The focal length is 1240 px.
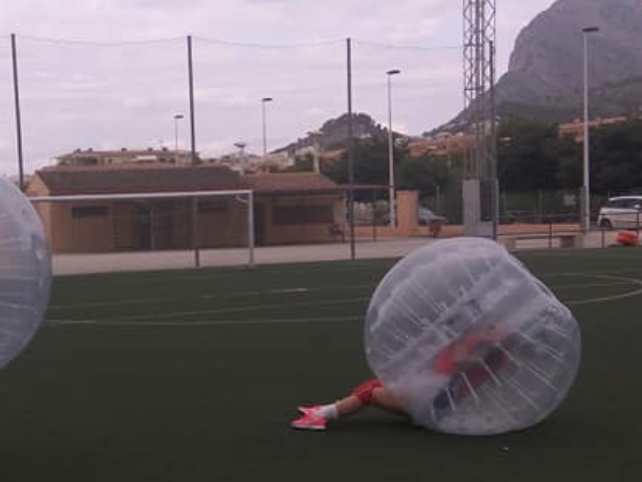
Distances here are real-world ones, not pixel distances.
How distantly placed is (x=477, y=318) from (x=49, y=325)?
1065 cm

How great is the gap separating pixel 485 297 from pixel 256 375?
4.04 metres

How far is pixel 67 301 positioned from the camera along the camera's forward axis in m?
23.0

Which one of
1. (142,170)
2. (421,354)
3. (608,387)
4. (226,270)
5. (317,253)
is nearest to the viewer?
(421,354)

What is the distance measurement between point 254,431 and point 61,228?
4241 cm

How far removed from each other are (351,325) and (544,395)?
8294 millimetres

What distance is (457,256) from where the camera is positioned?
29.2ft

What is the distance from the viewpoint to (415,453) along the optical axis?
26.8 ft

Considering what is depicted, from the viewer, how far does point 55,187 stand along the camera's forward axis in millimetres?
50942

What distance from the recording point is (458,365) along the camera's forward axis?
8650 mm

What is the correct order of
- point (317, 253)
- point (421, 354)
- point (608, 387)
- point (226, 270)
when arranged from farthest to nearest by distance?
point (317, 253)
point (226, 270)
point (608, 387)
point (421, 354)

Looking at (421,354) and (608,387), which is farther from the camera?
(608,387)

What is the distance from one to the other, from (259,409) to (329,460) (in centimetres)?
217

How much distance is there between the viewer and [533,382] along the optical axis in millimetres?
8669

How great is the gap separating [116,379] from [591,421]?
4800 mm

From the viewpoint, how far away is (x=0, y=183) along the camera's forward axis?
722 cm

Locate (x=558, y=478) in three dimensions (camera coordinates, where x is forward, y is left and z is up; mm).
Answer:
(7454, -1389, -1399)

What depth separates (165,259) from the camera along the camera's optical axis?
4067 cm

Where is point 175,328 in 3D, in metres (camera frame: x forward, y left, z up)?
(17.18, 2.03, -1.22)

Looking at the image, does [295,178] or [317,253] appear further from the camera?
[295,178]

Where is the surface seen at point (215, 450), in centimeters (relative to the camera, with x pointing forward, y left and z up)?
(836, 71, -142)

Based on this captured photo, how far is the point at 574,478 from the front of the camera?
24.5 feet

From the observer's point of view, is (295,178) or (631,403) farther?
(295,178)
